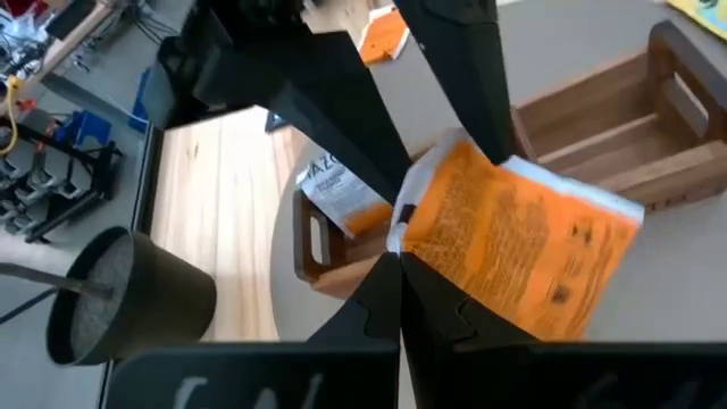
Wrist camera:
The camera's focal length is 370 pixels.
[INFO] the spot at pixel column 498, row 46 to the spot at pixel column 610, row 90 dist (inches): 6.4
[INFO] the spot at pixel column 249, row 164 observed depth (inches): 17.1
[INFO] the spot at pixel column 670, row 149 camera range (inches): 8.2
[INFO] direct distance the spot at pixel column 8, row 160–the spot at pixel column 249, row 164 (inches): 102.6
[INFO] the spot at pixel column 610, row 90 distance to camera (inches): 8.5
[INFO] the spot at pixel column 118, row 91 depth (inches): 115.1
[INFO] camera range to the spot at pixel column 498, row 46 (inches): 3.9
